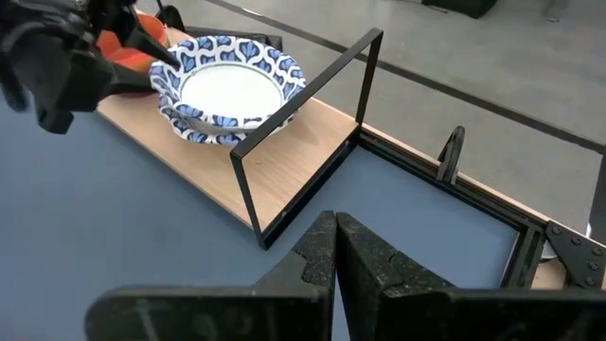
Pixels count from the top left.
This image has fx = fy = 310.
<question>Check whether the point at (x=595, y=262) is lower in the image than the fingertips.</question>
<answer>yes</answer>
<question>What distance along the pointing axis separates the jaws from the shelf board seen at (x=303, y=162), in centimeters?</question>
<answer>27.8 centimeters</answer>
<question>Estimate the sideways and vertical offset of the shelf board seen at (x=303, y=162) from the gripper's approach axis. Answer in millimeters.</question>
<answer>15 millimeters to the left / 71 millimeters down</answer>
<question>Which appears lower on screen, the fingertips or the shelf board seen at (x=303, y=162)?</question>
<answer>the fingertips</answer>
